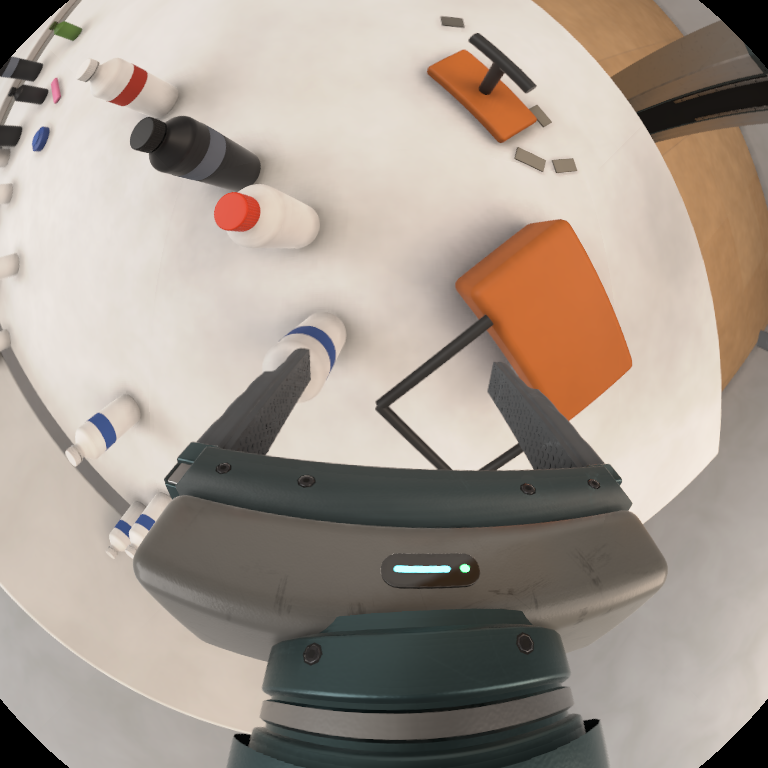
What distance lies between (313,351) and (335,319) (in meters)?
0.110

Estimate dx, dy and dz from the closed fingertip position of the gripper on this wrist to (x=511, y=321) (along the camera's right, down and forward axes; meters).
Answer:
(0.106, -0.049, 0.050)

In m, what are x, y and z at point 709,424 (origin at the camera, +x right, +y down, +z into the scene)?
(0.788, 0.098, 0.408)

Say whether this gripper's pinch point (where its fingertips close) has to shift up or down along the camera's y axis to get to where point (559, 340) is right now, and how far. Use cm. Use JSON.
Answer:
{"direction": "up", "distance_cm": 3.4}

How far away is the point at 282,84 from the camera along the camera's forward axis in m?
0.221

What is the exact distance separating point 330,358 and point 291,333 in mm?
42

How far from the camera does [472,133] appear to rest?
25.0 centimetres

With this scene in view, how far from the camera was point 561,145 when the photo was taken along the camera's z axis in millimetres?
243

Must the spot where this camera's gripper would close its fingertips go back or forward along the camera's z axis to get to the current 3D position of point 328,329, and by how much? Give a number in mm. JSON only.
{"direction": "forward", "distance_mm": 87}

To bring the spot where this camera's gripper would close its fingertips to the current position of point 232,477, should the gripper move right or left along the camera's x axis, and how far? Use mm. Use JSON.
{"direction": "left", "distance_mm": 52}

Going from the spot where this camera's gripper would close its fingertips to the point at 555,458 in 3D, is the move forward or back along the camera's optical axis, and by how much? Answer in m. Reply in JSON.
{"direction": "back", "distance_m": 0.097}

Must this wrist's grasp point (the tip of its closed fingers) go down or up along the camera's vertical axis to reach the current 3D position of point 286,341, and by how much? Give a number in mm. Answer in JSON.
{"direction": "up", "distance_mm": 25}

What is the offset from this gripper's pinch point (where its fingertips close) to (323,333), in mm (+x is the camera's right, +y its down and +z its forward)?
(-70, -38, 69)

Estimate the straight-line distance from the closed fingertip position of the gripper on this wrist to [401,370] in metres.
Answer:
0.171

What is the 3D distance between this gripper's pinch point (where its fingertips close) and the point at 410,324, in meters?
0.159

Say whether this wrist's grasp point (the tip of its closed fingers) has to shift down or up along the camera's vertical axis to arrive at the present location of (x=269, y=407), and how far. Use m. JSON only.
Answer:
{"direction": "down", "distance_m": 0.021}

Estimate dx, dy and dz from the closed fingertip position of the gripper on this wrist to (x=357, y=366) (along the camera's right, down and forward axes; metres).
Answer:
(-0.046, -0.013, 0.170)

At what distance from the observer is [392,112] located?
243mm

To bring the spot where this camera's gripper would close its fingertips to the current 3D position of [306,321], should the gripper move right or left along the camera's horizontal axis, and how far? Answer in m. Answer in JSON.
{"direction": "left", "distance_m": 0.093}

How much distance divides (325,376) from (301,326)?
65mm
